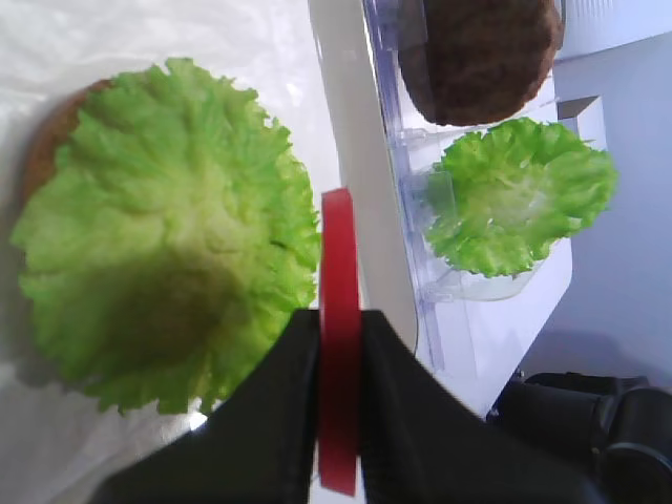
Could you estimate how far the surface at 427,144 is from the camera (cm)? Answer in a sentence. The camera is separated from the surface at 427,144 by 31.5 cm.
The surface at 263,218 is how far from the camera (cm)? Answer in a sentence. The distance between the lens and the surface at 263,218 is 19.8 cm.
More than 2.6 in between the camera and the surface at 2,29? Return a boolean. True
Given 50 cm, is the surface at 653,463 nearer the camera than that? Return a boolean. True
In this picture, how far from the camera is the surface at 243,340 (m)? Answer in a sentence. Measured from the camera, the surface at 243,340 is 0.189 m away.
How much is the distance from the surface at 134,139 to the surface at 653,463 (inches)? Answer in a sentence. The estimated distance from the surface at 653,463 to the surface at 134,139 is 16.2 in.
